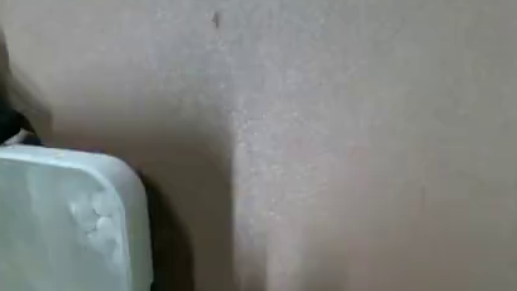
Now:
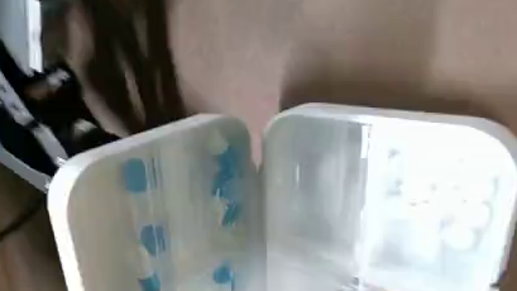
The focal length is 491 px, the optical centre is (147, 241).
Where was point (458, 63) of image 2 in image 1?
[100, 115]
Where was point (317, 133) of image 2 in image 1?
[6, 173]
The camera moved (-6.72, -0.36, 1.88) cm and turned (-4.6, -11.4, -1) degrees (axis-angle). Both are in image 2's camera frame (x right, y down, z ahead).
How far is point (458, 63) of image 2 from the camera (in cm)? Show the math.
Match in image 1: (100, 115)
Lens distortion: small
Without the rotation = (100, 115) rotated by (4.6, 11.4, 1) degrees = (201, 72)
Disparity in x = 201 - 458 = -257 px
Pixels from centre = 201 - 147 = 54 px
Depth = (focal length * move right - pixels from centre * move ahead) / disparity = (491 * (-6.72) - 54 * 1.88) / (-257) = (-3299.52 - 101.52) / (-257) = -3401.04 / (-257) = 13.2 cm
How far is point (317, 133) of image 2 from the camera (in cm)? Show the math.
Match in image 1: (6, 173)
Lens distortion: small
Without the rotation = (6, 173) rotated by (4.6, 11.4, 1) degrees = (108, 134)
Disparity in x = 108 - 317 = -209 px
Pixels from centre = 108 - 147 = -39 px
Depth = (focal length * move right - pixels from centre * move ahead) / disparity = (491 * (-6.72) - (-39) * 1.88) / (-209) = (-3299.52 - (-73.32)) / (-209) = -3226.2 / (-209) = 15.4 cm
